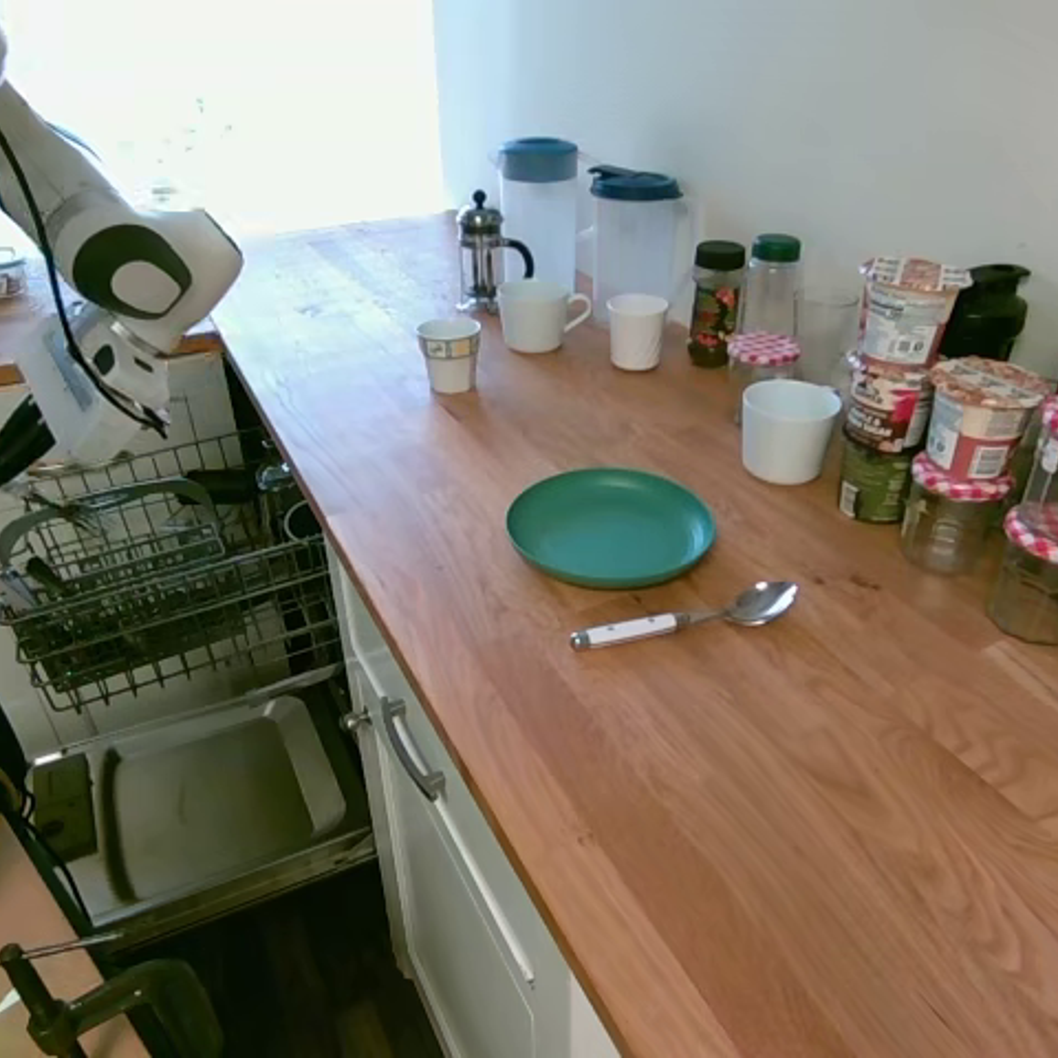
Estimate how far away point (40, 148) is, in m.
0.744
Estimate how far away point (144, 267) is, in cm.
75.2
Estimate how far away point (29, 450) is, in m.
0.855
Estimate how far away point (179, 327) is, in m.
0.847
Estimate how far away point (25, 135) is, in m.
0.729
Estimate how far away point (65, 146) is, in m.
0.757
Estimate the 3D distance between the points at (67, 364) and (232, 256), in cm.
19.9
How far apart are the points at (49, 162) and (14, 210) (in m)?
0.053
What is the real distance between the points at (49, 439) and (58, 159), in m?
0.266
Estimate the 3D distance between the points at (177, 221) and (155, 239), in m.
0.045
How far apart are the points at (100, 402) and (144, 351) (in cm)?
7.3
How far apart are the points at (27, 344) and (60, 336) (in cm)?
5.0
